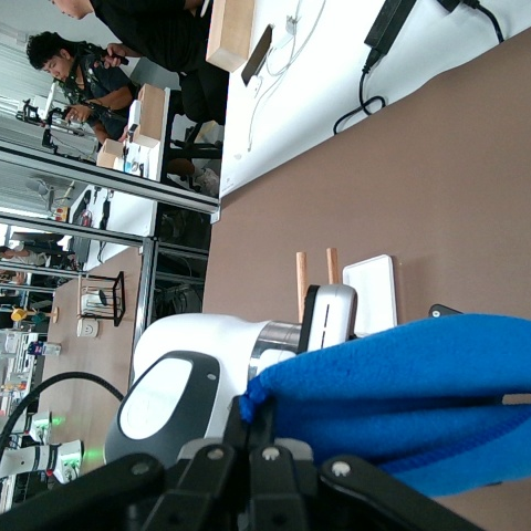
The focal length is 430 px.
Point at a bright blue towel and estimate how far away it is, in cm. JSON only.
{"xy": [406, 397], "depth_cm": 15.7}
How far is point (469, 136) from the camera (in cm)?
63.0
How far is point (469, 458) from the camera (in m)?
0.144
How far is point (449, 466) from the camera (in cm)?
14.3
